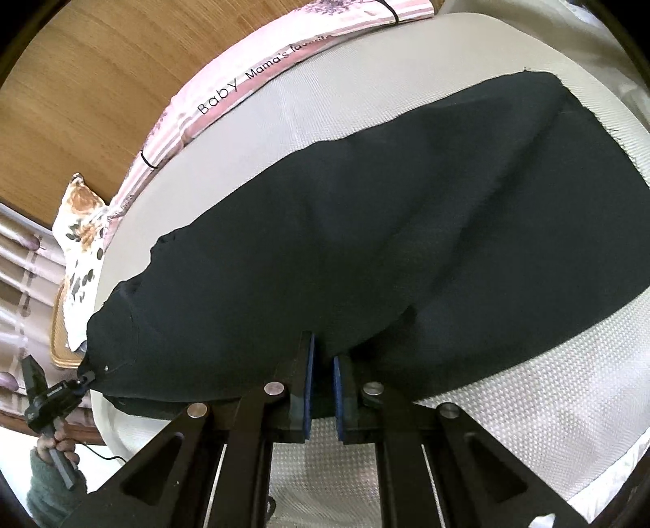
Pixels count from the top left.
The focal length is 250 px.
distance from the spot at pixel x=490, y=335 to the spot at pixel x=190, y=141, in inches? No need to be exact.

22

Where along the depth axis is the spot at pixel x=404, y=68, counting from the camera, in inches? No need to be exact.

8

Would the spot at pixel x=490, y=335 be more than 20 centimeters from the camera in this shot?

no

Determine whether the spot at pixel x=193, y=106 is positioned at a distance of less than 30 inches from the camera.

yes

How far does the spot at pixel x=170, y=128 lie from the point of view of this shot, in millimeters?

370

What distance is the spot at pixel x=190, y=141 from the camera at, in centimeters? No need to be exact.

41

